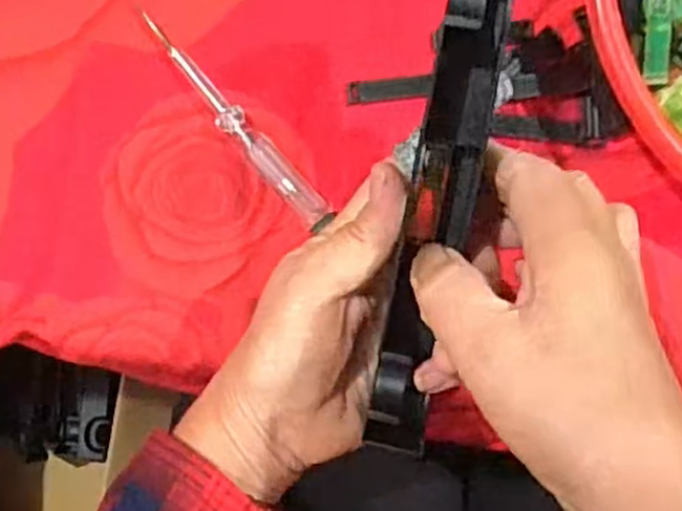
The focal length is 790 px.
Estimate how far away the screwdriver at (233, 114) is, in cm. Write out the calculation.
Edge pixels: (139, 13), (329, 222)
Actual size parallel to the image plane ≈ 12.8 cm
Apparent size = sqrt((329 - 139)^2 + (222 - 13)^2) = 282 px
Distance from the camera = focal length * actual size / apparent size = 790 * 12.8 / 282 = 35.9 cm
